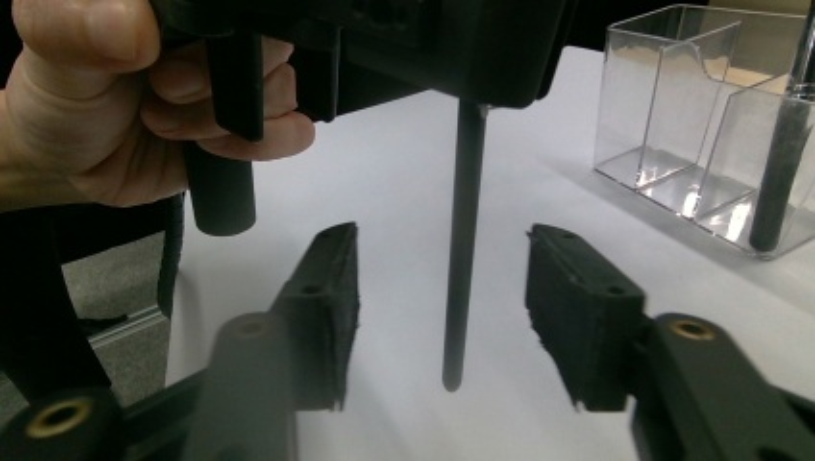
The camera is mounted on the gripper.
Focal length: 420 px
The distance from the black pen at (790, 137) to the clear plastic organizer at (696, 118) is 4 cm.
